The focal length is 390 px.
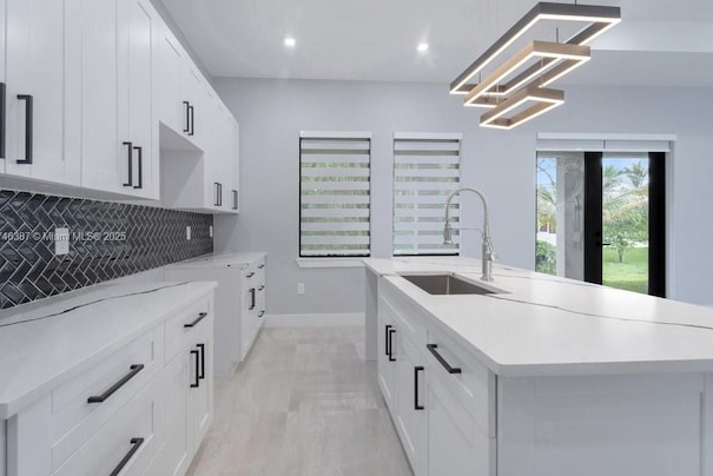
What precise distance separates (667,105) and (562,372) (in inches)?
224

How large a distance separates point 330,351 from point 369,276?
2.89 feet

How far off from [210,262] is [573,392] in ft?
9.41

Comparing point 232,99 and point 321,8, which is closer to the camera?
point 321,8

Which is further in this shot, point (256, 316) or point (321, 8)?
point (256, 316)

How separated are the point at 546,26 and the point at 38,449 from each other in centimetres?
414

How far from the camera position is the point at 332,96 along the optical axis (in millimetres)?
4546

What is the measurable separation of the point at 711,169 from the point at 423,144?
12.1 ft

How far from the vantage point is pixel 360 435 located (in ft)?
7.07

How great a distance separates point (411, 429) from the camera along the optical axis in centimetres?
169

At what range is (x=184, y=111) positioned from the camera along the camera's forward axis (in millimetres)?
2453

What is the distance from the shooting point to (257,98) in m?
4.45

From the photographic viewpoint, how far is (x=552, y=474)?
0.89m

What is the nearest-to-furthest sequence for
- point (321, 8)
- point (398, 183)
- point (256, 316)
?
point (321, 8), point (256, 316), point (398, 183)

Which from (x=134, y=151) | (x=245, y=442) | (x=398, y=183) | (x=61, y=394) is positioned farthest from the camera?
(x=398, y=183)

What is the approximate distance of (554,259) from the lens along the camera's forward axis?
512 centimetres

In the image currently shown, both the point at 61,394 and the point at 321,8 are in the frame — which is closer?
the point at 61,394

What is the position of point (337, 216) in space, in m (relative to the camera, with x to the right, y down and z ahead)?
(-0.22, -0.26, 4.62)

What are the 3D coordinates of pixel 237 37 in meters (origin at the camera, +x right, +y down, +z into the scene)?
(-1.06, -1.78, 3.48)

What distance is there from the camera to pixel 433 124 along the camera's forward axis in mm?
4692

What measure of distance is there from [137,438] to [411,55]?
3.86 metres

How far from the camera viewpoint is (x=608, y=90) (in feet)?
15.9

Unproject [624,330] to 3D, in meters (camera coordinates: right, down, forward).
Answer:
(0.72, 0.25, 1.06)
